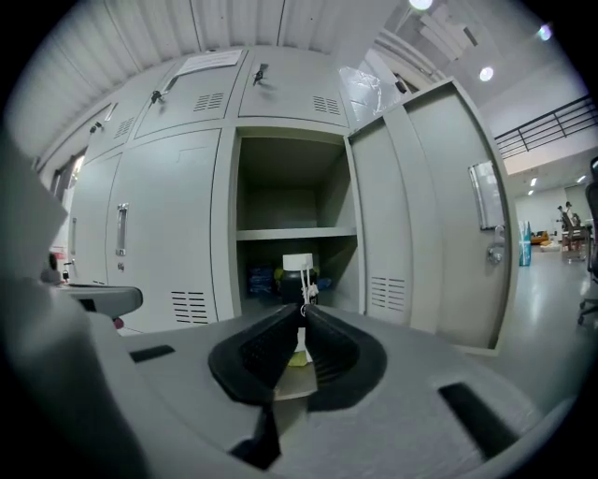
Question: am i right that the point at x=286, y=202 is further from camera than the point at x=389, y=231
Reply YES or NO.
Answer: YES.

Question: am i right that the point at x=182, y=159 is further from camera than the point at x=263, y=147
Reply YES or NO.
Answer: NO.

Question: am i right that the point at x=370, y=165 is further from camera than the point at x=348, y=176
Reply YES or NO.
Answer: NO.

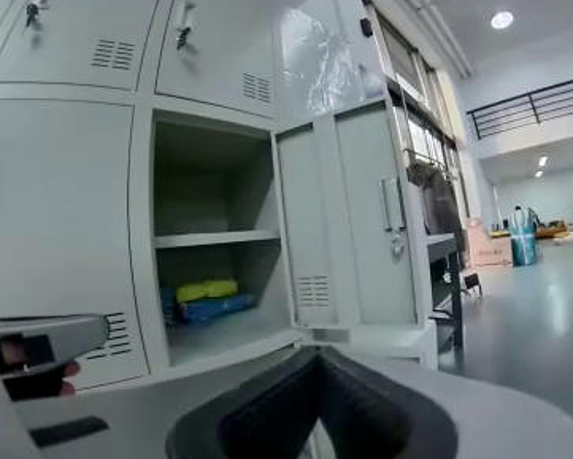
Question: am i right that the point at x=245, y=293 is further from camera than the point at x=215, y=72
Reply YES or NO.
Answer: YES.

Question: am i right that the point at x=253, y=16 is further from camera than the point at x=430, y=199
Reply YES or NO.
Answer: NO.

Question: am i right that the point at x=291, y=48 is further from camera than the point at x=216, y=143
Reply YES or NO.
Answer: YES.

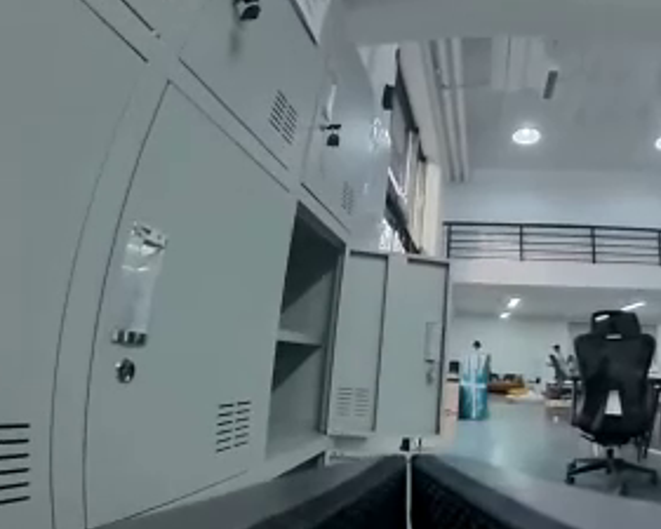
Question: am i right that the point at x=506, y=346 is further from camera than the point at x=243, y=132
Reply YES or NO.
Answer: YES.

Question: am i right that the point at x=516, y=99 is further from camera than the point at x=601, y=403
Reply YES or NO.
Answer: YES.

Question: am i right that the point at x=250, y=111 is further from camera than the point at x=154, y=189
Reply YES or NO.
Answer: YES.

